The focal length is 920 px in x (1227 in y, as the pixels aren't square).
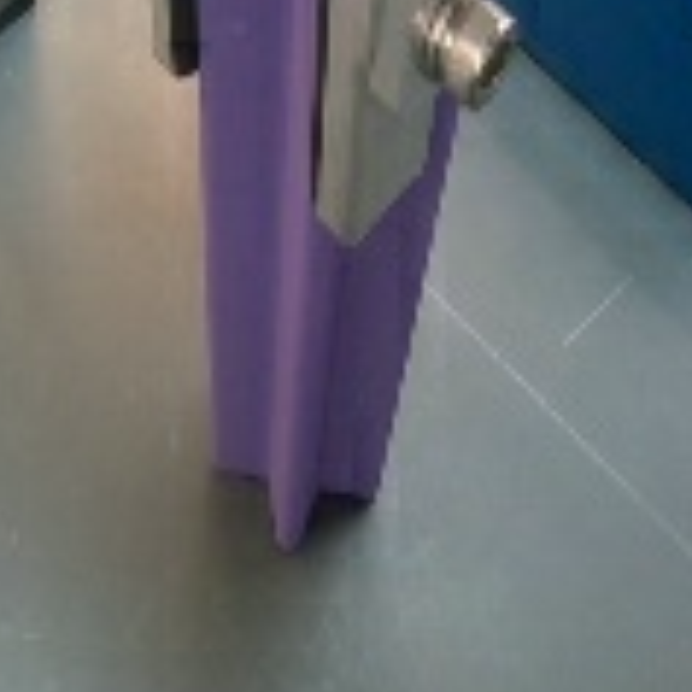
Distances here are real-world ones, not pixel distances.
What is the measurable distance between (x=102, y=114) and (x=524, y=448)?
144mm

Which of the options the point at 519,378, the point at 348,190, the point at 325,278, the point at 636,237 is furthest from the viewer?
the point at 636,237

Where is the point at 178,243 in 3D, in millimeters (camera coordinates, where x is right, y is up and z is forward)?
(-48, 22, 260)

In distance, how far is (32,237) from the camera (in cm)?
25.4

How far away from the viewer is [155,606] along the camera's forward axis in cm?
22.0

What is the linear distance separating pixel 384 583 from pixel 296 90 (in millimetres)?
114

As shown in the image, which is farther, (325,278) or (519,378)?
(519,378)

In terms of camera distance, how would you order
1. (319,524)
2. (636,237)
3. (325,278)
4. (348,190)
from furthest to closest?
1. (636,237)
2. (319,524)
3. (325,278)
4. (348,190)

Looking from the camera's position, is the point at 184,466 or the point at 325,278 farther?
the point at 184,466

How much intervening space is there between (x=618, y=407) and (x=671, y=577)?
0.119 feet

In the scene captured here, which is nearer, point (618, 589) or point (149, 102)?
point (618, 589)

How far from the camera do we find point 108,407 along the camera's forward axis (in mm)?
238

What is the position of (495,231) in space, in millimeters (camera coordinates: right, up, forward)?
(44, 26, 278)

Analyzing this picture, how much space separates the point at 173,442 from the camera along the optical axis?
23.7 centimetres

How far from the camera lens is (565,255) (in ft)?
0.91

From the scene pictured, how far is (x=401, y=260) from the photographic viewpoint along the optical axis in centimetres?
17.9

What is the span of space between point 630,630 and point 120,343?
141 mm

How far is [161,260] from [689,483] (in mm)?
150

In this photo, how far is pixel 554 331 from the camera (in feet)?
0.88

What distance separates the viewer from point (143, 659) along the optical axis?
0.706ft

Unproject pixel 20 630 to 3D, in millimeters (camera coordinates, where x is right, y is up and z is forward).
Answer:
(-77, -51, 213)

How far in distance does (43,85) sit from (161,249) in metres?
0.06

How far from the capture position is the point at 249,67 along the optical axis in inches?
5.81
